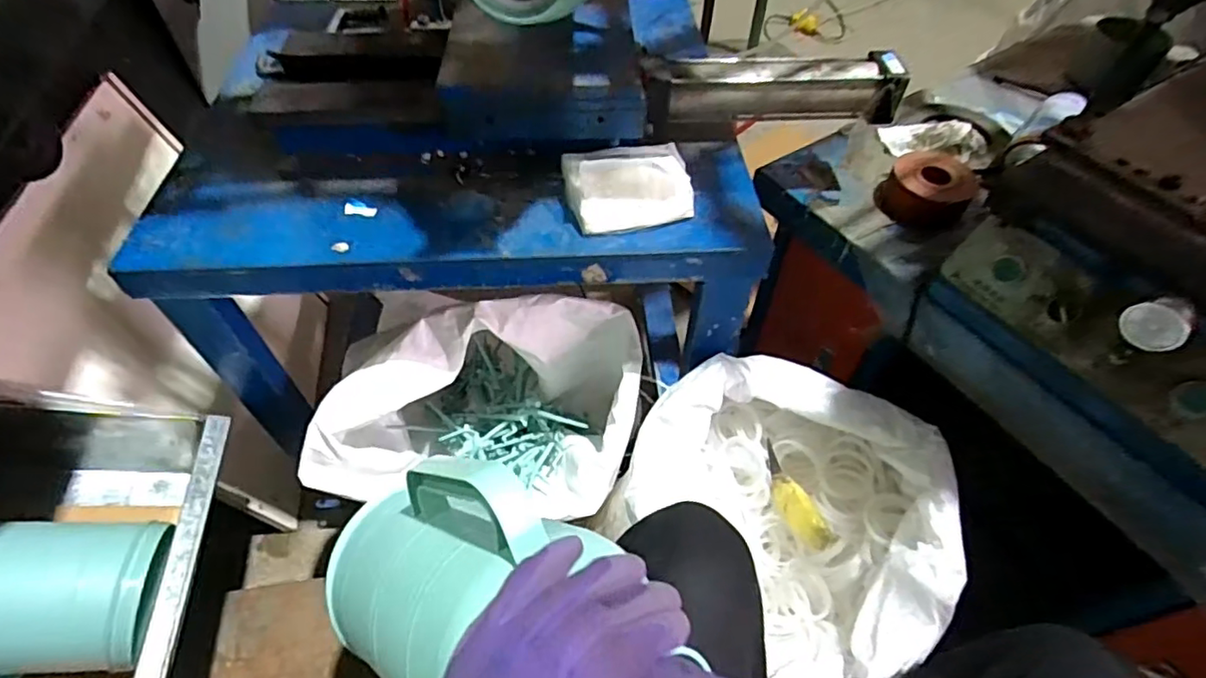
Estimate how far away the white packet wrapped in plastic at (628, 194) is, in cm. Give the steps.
Opposite edges: (564, 195), (690, 179)
Physical size ≈ 13.0 cm
Apparent size = √((690 - 564)² + (195 - 179)²) = 127 px
Focal length ≈ 600 px
Distance from the camera = focal length · physical size / apparent size = 600 · 13.0 / 127 = 61.4 cm
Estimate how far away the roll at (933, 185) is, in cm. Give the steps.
Opposite edges: (873, 192), (979, 191)
Physical size ≈ 13.1 cm
Apparent size = √((979 - 873)² + (192 - 191)²) = 106 px
Distance from the camera = focal length · physical size / apparent size = 600 · 13.1 / 106 = 74.2 cm
